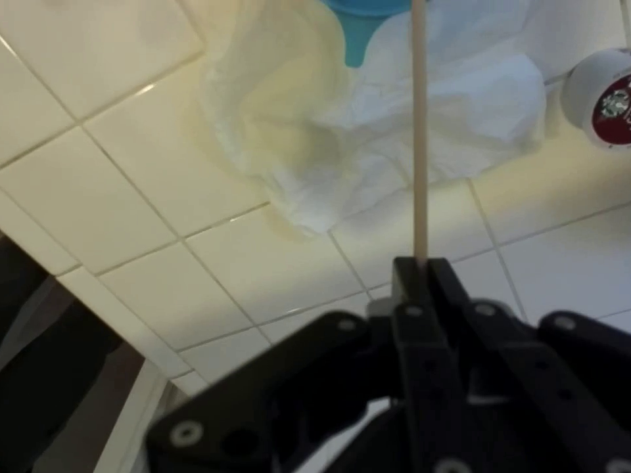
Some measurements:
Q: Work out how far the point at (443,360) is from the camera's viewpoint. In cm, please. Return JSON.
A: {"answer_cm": 9.8}
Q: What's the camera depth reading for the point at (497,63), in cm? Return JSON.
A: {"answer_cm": 27.9}
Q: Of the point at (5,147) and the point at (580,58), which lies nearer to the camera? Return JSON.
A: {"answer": "point at (580,58)"}
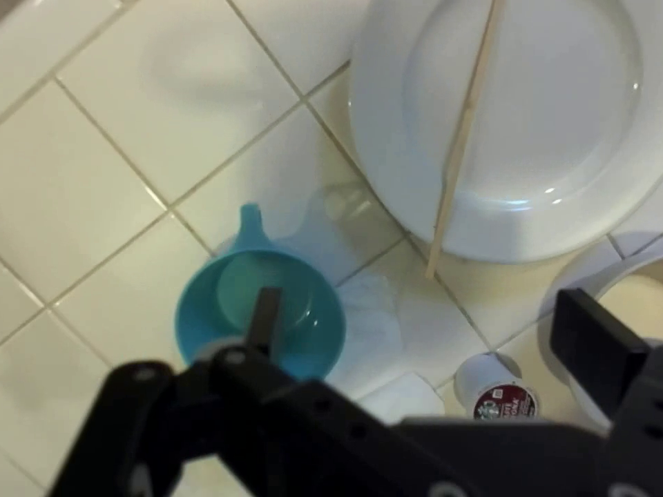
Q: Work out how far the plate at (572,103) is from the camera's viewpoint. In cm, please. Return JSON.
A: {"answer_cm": 32.0}
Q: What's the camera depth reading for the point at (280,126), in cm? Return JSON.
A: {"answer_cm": 31.9}
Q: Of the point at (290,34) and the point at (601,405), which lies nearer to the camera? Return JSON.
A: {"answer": "point at (601,405)"}
